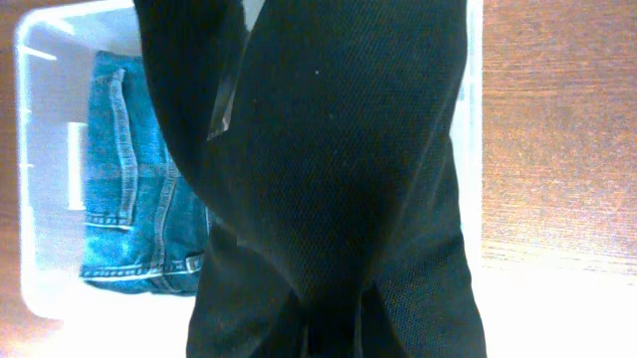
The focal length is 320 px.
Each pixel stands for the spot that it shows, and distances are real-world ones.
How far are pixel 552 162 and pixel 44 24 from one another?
19.53 inches

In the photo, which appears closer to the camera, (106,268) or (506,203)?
(106,268)

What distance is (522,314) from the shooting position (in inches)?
12.59

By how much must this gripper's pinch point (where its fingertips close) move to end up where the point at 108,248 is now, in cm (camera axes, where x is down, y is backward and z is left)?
(3.1, -20.3, 19.2)

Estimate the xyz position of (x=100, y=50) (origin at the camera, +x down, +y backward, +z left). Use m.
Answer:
(-0.134, -0.334, 0.225)

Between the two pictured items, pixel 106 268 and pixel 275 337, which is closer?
pixel 275 337

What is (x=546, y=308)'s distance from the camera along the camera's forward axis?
1.031 ft

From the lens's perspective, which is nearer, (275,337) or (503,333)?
(275,337)

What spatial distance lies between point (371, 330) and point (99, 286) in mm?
338

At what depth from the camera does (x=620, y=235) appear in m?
0.300

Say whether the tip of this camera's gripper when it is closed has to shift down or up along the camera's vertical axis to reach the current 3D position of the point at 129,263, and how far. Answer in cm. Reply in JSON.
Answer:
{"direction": "down", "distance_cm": 4.3}

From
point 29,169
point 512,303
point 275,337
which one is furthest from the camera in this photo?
point 512,303

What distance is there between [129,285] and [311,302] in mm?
287

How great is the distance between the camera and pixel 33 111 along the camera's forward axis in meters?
0.298

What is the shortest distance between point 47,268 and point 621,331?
1.807 feet

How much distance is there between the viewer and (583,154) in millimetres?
307

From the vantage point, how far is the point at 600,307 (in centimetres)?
30.4

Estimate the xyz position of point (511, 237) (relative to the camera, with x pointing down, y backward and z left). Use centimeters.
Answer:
(6.0, -32.2, -19.6)

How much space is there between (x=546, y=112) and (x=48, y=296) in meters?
0.514

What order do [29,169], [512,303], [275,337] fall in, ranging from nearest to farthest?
[275,337] → [29,169] → [512,303]

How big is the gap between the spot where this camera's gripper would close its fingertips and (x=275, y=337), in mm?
34

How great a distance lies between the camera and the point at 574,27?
0.310 meters

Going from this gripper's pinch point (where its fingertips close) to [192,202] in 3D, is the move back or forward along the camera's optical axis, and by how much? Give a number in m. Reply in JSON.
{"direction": "forward", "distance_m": 0.198}

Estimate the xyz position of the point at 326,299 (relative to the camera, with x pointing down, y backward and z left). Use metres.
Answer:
(0.028, -0.074, -0.003)

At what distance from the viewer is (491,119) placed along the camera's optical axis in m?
0.328

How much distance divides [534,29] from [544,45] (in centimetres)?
1.9

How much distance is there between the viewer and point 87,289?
319mm
